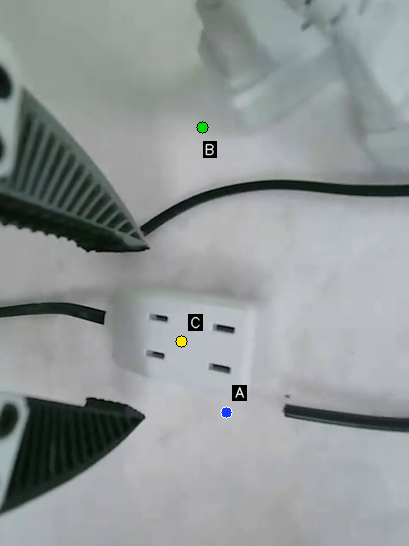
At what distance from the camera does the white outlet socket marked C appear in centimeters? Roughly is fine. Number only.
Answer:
14
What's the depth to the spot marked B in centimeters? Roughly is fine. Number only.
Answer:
15
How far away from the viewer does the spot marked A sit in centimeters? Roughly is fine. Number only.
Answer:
14
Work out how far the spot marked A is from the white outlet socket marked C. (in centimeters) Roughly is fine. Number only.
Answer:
3
